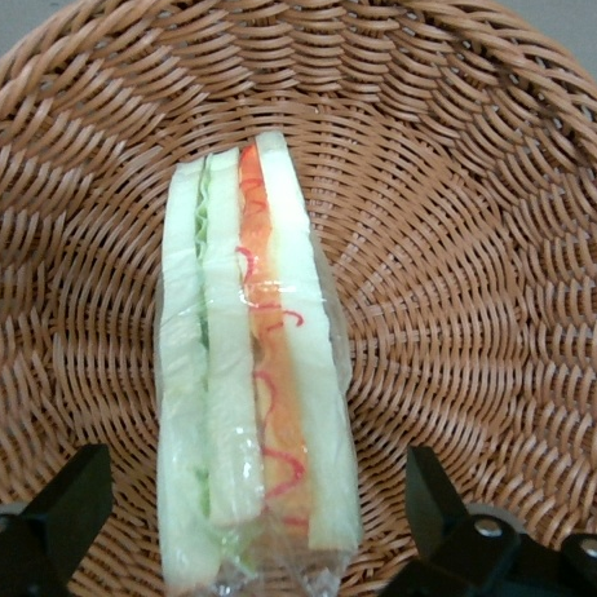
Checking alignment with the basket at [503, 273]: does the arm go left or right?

right

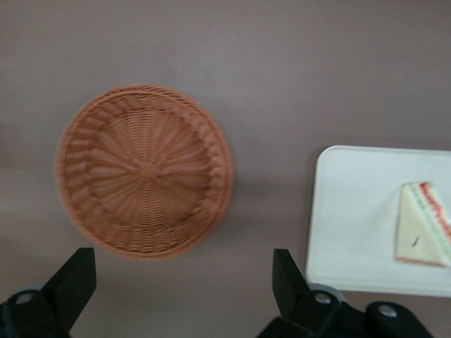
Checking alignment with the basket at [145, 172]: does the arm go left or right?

left

